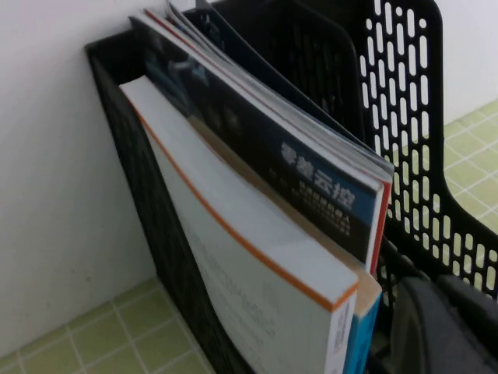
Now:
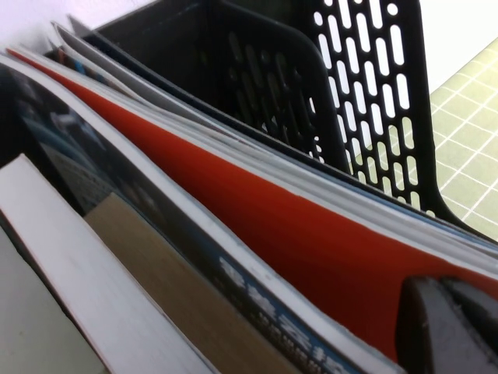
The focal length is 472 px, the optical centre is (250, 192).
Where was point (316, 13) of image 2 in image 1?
[368, 19]
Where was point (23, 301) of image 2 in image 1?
[115, 200]
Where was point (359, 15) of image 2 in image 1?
[399, 24]
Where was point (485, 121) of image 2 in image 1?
out of view
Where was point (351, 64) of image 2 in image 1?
[389, 62]
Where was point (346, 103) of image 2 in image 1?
[383, 94]
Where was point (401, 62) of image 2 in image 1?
[426, 65]
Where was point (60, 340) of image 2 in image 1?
[133, 241]
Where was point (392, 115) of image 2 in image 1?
[417, 109]
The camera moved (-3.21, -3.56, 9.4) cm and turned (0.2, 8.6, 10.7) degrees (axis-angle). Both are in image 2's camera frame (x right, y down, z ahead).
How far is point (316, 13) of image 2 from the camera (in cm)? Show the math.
Match in image 1: (368, 19)
Lens distortion: small
With the camera's turn undone = (368, 19) rotated by (-0.2, -8.6, -10.7) degrees = (262, 12)
Parallax in x = 262 - 316 = -54 px
Pixels from centre = 262 - 250 = 12 px
Depth = (focal length * move right - pixels from centre * move ahead) / parallax = (472 * (-3.21) - 12 * 9.4) / (-54) = (-1515.12 - 112.8) / (-54) = -1627.92 / (-54) = 30.1 cm
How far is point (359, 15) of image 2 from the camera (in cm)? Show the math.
Match in image 1: (399, 24)
Lens distortion: small
With the camera's turn undone = (399, 24) rotated by (-0.2, -8.6, -10.7) degrees = (292, 13)
Parallax in x = 292 - 359 = -67 px
Pixels from centre = 292 - 250 = 42 px
Depth = (focal length * move right - pixels from centre * move ahead) / parallax = (472 * (-3.21) - 42 * 9.4) / (-67) = (-1515.12 - 394.8) / (-67) = -1909.92 / (-67) = 28.5 cm
